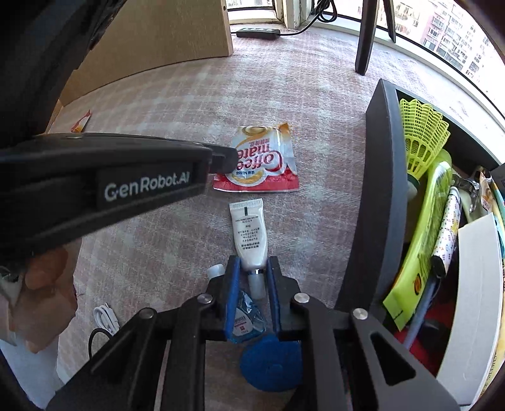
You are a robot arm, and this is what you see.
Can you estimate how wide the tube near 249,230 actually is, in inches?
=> Roughly 0.8 in.
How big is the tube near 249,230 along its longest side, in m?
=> I'd say 0.068 m.
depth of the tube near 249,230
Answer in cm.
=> Around 13.1 cm.
